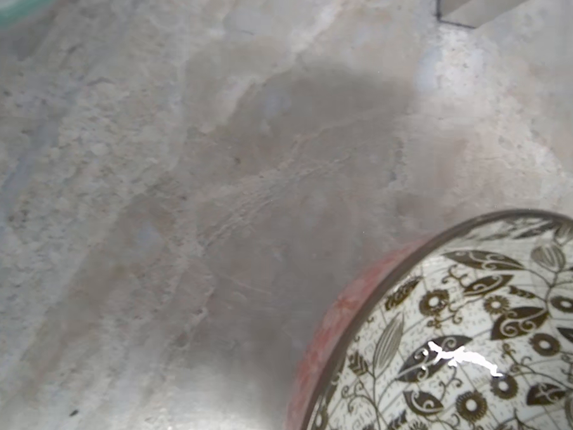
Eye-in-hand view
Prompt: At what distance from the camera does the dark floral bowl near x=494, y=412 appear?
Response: approx. 0.149 m

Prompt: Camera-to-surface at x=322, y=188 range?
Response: approx. 0.157 m

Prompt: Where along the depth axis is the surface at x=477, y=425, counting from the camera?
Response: approx. 0.149 m

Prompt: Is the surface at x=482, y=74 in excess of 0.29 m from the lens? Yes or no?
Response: no

